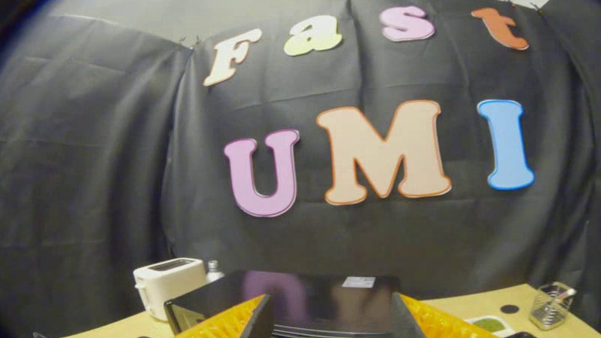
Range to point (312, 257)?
0.704 metres
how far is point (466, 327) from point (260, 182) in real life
0.771 metres
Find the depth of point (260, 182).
0.810 metres
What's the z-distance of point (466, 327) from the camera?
0.069 metres
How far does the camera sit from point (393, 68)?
0.677 metres
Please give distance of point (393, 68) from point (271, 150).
0.495 metres
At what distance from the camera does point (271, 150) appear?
0.807 metres
